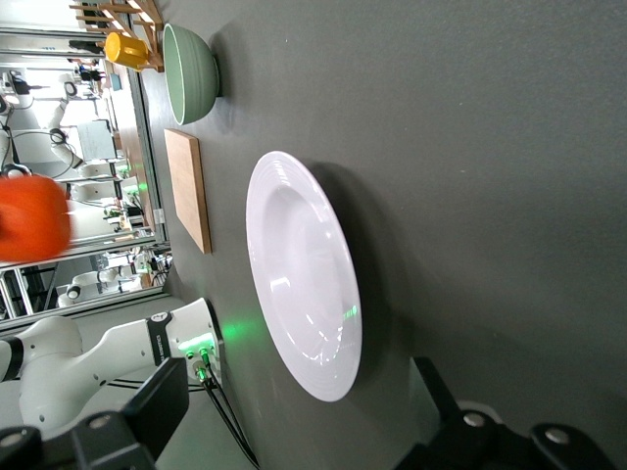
farther object (point x=205, y=455 | point x=485, y=130):
point x=205, y=455
farther one between the plate at x=299, y=274 and the orange at x=30, y=218:
plate
estimated depth of point x=486, y=92 (m):
0.174
nearest to cam (point x=549, y=217|point x=183, y=286):
point x=549, y=217
point x=427, y=359 distance from lens (m):
0.142
